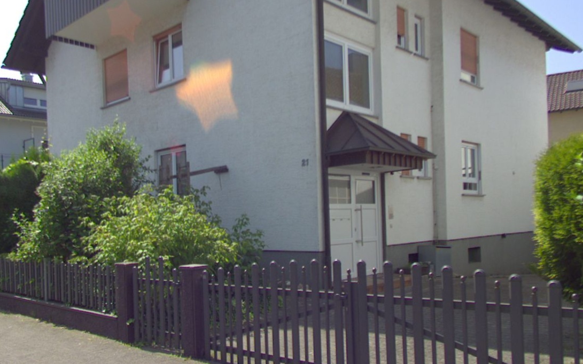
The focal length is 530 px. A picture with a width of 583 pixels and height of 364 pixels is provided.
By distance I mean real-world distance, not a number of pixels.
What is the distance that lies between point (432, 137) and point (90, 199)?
8.29 m

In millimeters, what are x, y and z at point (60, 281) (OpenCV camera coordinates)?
(-3420, 1423, 7433)

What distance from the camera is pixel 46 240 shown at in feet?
26.1

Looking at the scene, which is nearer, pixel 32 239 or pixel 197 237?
pixel 197 237

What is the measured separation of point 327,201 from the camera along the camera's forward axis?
9720mm

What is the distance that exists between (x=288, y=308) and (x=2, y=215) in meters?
6.01

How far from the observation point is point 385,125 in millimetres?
11769

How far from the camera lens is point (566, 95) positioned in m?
31.4

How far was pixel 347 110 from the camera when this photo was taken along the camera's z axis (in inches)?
426

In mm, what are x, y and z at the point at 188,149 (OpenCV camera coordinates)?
(-2307, -726, 11903)

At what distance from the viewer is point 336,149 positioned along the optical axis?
9.68 m

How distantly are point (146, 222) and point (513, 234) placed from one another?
41.6 feet

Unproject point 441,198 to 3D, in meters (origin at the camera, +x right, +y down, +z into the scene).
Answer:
(3.44, 0.41, 13.22)

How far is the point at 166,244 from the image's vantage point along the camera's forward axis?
23.7ft

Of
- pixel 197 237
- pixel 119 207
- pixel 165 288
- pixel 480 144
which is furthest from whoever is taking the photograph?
pixel 480 144

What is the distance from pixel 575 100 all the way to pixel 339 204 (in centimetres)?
2434

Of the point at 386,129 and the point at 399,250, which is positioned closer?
the point at 386,129

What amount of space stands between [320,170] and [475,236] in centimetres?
631

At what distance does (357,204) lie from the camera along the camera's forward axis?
10963 millimetres

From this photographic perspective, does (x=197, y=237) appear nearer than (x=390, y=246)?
Yes

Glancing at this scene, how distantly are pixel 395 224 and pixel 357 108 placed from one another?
2529 mm

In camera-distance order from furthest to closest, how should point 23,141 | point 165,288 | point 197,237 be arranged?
point 23,141 > point 197,237 > point 165,288

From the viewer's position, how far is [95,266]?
7.79 m
